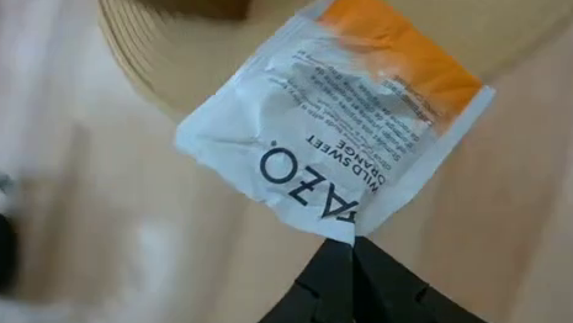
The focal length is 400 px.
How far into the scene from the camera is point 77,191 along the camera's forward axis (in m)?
0.304

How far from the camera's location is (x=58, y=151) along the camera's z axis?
12.60 inches

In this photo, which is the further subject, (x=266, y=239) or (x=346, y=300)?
(x=266, y=239)

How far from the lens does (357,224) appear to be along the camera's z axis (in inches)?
4.27

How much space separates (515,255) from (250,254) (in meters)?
0.131

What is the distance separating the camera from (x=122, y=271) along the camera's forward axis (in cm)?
26.9

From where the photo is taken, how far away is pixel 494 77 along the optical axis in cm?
16.5

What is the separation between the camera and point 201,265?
23.6 centimetres

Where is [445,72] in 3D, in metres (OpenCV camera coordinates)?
(0.048, -0.027, 0.119)

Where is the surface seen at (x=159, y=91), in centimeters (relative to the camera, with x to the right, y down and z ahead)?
(-8.2, -4.5, 27.0)

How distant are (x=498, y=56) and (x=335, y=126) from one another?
9.9 cm

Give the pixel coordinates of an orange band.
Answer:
[401, 43]

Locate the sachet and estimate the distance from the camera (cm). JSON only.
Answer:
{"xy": [348, 218], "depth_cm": 10.8}

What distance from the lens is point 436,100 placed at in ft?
0.385

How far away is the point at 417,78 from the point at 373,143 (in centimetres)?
2.4

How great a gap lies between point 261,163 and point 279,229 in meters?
0.105

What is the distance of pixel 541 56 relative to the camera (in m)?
0.157

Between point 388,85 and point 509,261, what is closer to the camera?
point 388,85

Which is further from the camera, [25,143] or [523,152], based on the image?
[25,143]
